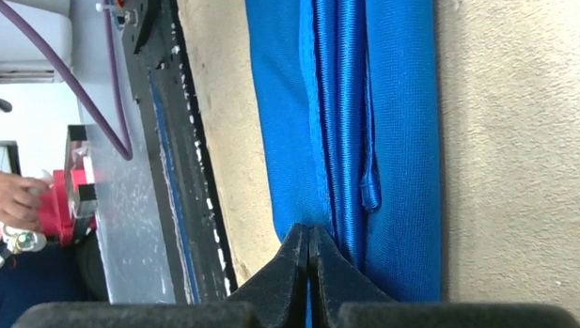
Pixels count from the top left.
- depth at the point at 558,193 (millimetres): 83
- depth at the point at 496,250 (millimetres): 96
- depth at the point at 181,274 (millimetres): 314
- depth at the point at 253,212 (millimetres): 214
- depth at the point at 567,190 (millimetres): 82
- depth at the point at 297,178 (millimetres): 152
